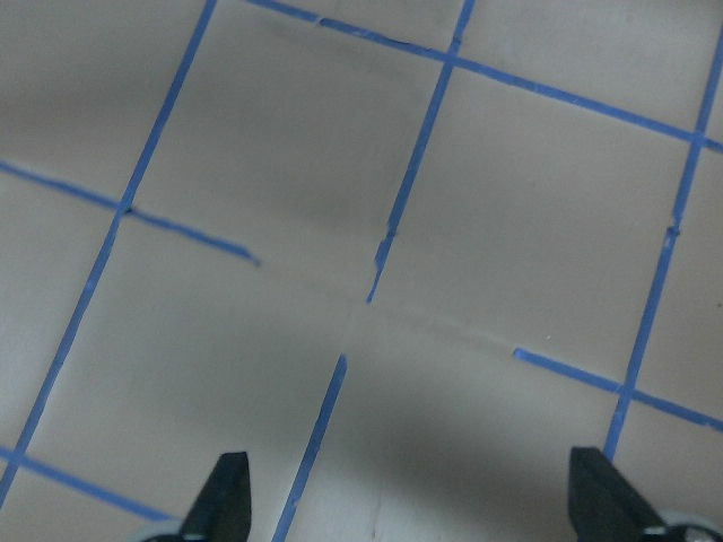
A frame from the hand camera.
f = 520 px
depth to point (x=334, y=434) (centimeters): 45.3
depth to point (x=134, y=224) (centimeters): 47.3
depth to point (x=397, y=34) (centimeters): 49.5
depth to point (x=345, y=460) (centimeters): 45.1
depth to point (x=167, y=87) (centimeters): 48.8
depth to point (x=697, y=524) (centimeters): 43.5
